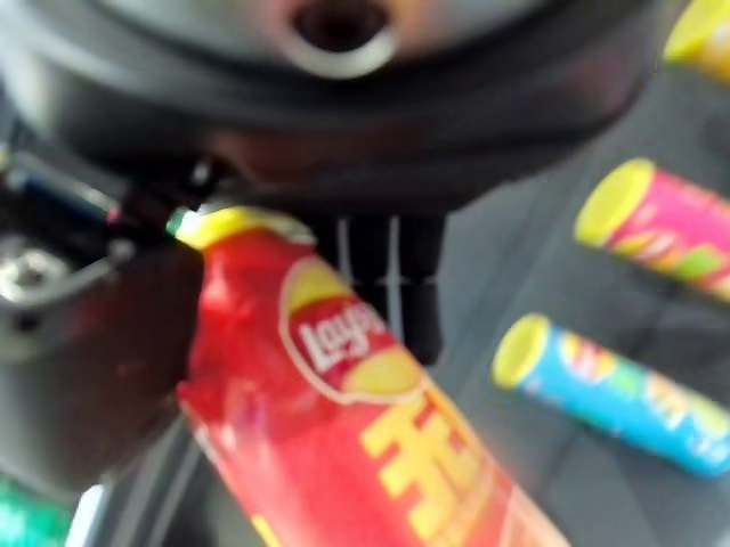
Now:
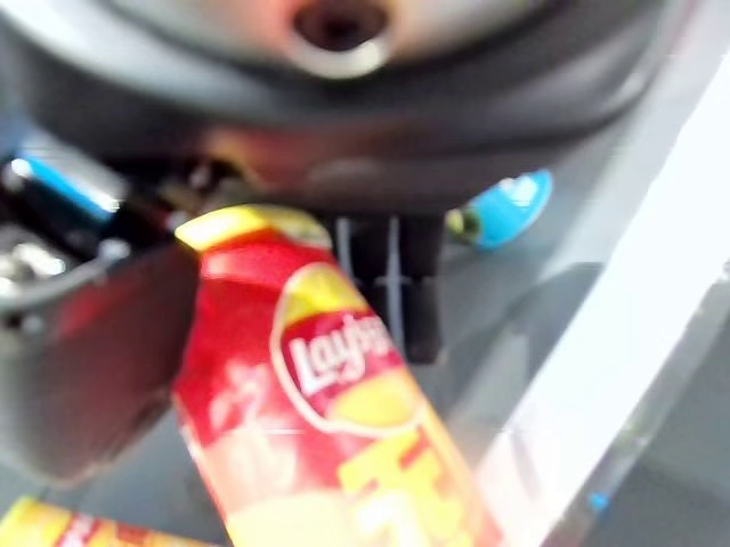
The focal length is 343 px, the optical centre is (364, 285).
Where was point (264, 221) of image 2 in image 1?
moved
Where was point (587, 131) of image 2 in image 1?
on the gripper
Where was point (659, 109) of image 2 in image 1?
out of view
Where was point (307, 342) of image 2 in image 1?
moved
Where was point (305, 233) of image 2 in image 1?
moved
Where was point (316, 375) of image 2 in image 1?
moved
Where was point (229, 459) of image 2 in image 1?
moved
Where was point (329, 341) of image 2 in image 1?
moved
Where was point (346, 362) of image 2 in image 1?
moved
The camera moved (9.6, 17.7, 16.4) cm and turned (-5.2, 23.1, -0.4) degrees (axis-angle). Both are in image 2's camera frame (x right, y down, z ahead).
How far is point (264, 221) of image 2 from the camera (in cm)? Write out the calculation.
Same point in image 1: it moved, so can't triangulate
Depth by eye ~ 7.7 cm
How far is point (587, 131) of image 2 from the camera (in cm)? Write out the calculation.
Same point in image 1: it moves with the camera, so can't triangulate
Depth by eye ~ 6.1 cm
